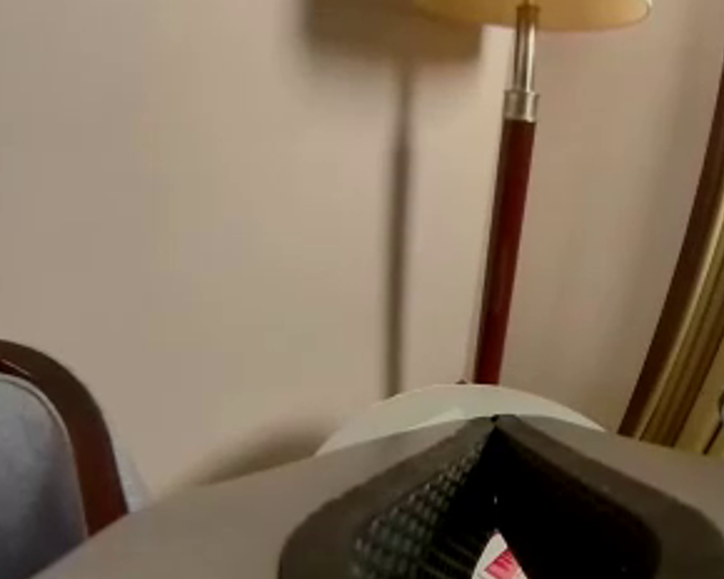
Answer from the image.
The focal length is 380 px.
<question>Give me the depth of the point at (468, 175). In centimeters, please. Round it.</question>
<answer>96 centimeters</answer>
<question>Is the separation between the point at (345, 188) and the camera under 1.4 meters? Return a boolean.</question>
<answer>True</answer>
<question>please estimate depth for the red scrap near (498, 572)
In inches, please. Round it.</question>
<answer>14 inches</answer>
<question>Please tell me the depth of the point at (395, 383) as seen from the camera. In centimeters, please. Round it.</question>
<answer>112 centimeters</answer>
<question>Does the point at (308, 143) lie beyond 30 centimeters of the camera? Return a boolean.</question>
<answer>True</answer>
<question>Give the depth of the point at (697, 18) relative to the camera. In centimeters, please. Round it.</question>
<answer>45 centimeters</answer>
